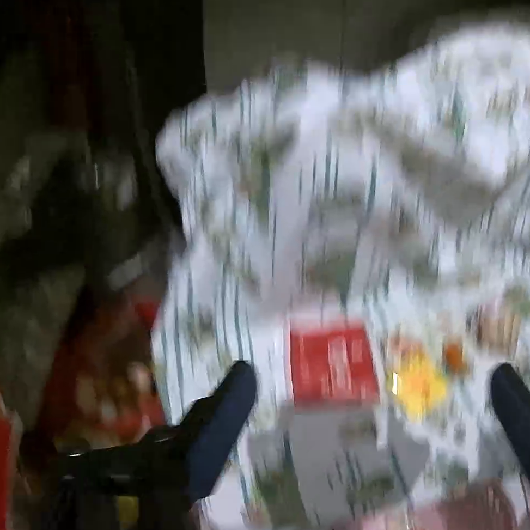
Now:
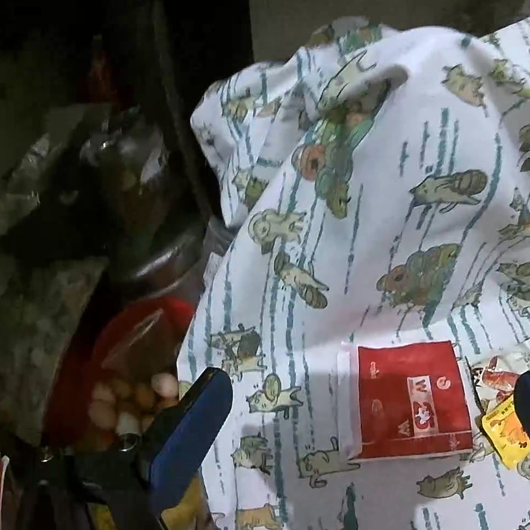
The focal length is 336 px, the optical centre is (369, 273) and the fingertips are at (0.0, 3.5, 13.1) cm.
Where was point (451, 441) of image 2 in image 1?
[363, 395]
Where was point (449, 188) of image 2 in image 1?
[337, 206]
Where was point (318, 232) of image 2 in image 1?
[251, 241]
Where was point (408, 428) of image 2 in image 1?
[328, 386]
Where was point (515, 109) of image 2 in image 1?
[390, 143]
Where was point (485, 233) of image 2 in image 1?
[376, 236]
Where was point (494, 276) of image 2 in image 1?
[398, 267]
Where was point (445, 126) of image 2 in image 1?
[329, 163]
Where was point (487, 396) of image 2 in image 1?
[392, 360]
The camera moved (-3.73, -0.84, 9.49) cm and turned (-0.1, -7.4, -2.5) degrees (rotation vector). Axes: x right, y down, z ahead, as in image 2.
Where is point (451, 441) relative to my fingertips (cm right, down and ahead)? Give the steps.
Match in image 1: (363, 395)
Lens distortion: too large to triangulate
Depth by eye ≈ 24.7 cm
Right of the camera ≈ 6.8 cm
Down from the camera ≈ 13.9 cm
Offset = (right, down, depth) - fingertips = (6.8, 13.9, 24.7) - (0.0, 3.5, 13.1) = (6.8, 10.4, 11.6) cm
Is that point where the fingertips would close? no
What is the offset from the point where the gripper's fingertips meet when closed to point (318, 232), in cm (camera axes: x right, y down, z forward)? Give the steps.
Match in image 1: (251, 241)
Lens distortion: too large to triangulate
Depth by eye ≈ 23.3 cm
Right of the camera = (x - centre x) · depth / focal length = (318 - 369) · 23.3 / 336 = -3.5 cm
Down from the camera = (y - centre y) · depth / focal length = (232 - 273) · 23.3 / 336 = -2.8 cm
Offset = (right, down, depth) - fingertips = (-3.5, -2.8, 23.3) - (0.0, 3.5, 13.1) = (-3.5, -6.3, 10.2) cm
Is that point where the fingertips would close? no
